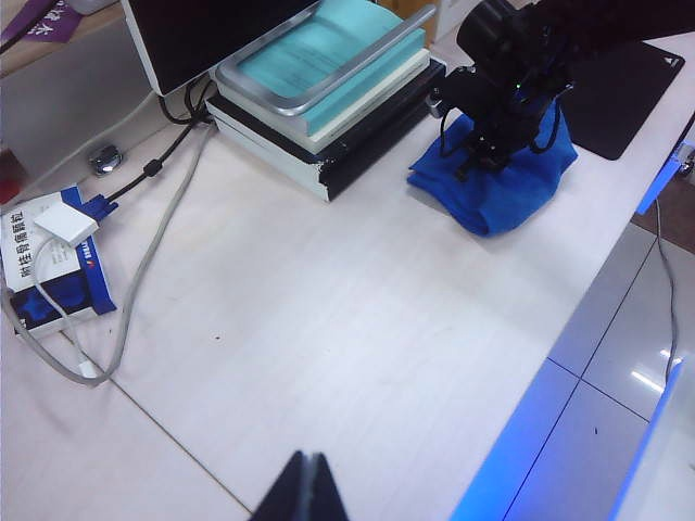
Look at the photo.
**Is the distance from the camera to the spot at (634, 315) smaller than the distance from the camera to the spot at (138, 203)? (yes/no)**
No

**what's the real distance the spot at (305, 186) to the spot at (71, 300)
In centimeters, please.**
30.4 centimetres

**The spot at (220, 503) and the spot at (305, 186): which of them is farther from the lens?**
The spot at (305, 186)

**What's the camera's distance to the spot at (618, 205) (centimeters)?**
65.3 centimetres

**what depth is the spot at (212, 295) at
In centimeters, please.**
56.4 centimetres

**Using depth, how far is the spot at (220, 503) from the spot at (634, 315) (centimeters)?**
133.9 centimetres

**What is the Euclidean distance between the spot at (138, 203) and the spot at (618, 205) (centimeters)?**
62.6 centimetres

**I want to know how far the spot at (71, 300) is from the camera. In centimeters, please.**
53.4 centimetres

